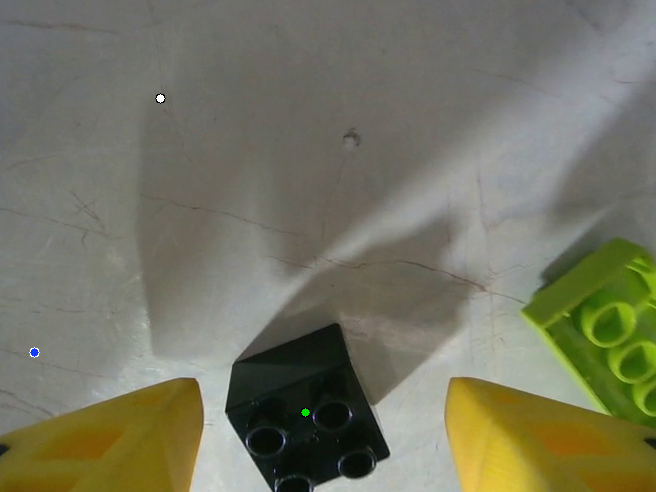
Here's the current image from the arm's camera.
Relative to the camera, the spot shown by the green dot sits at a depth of 96 millimetres.
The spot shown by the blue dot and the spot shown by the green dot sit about 72 millimetres from each other.
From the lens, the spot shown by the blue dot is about 104 millimetres away.
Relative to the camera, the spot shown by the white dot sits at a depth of 89 millimetres.
